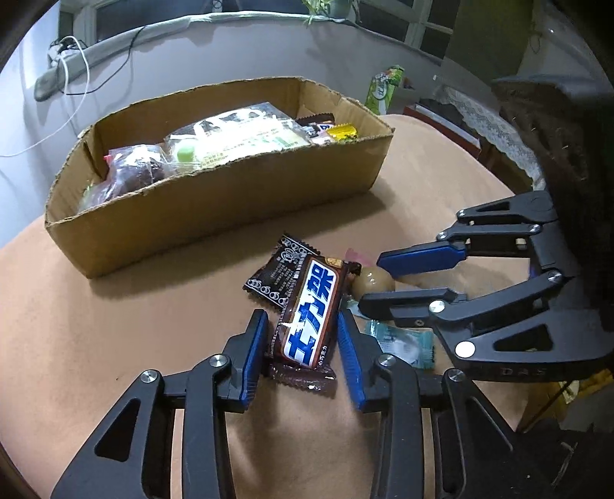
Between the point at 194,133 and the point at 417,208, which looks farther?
the point at 417,208

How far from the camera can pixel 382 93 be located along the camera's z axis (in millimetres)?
690

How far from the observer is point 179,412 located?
0.092 m

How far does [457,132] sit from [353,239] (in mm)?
808

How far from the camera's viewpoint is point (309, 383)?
10.2 centimetres

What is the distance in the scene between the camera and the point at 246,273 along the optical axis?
5.63 inches

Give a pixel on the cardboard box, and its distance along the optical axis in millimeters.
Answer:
[230, 215], 144 millimeters

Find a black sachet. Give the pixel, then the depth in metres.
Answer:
(276, 271), 0.135 metres

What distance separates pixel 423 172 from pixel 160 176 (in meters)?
0.275

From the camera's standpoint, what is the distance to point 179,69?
386 millimetres

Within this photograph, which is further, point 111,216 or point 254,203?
point 254,203

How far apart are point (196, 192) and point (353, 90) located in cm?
85.5

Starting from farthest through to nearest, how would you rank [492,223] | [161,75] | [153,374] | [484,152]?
[484,152]
[161,75]
[492,223]
[153,374]

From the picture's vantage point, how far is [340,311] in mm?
116

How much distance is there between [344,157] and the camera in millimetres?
146

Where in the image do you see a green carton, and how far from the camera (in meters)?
(384, 90), 0.678 meters

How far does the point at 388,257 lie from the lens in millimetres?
145

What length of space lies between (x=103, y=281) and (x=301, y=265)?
141 millimetres

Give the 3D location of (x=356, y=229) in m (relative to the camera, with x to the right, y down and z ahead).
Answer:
(0.042, -0.019, 0.177)

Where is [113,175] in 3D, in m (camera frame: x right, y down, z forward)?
(-0.111, -0.047, 0.100)

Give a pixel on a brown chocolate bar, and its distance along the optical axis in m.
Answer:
(313, 311), 0.111 m

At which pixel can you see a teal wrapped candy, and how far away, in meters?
(407, 344), 0.120 meters
